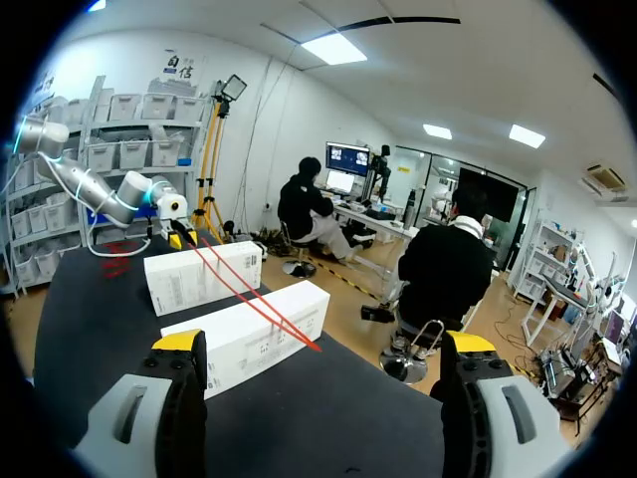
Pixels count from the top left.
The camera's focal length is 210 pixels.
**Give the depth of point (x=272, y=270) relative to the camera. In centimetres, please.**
Somewhere near 212.0 cm.

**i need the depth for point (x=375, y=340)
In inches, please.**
Point (x=375, y=340) sits about 58.0 in away.

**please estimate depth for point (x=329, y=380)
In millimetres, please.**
About 303 mm.

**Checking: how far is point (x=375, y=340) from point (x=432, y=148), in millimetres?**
Best guess: 5627 mm.

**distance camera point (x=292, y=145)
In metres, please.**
About 2.952 m from the camera.

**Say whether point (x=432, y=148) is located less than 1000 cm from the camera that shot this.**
yes

